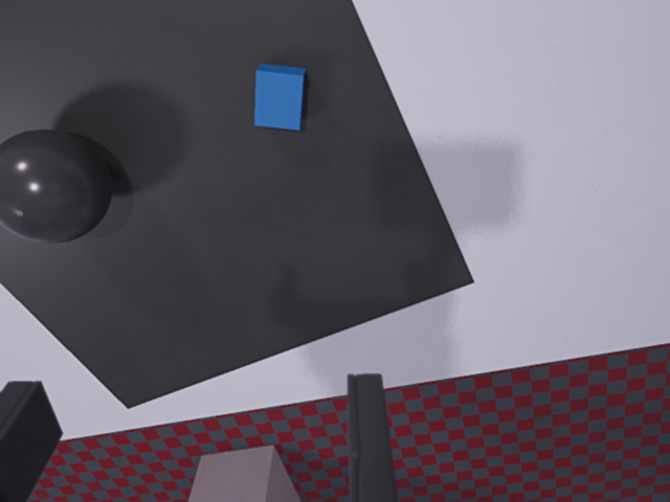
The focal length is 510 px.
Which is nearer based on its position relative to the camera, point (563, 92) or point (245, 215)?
point (563, 92)

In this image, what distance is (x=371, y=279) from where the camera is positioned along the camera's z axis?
14.64 inches

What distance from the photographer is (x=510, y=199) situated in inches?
13.23

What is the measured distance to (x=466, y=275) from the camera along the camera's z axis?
36.8 cm

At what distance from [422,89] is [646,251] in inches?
7.76

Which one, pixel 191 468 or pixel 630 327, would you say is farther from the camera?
pixel 191 468

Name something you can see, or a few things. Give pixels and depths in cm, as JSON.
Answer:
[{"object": "ball", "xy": [51, 186], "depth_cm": 27.4}, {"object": "block", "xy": [280, 96], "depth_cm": 28.6}]

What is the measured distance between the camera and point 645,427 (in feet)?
4.90

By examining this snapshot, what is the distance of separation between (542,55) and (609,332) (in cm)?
22.1

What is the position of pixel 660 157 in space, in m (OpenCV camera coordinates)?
(0.202, -0.058, 0.318)

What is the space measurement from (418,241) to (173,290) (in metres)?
0.18

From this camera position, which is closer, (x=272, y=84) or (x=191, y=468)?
(x=272, y=84)

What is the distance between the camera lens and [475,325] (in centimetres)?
39.2

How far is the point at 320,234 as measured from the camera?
35.3 centimetres

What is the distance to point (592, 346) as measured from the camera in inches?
15.76

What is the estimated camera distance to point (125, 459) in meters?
1.64

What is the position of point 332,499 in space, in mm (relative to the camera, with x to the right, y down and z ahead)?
(-9, 836, 1721)

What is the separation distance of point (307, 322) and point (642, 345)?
26.1cm
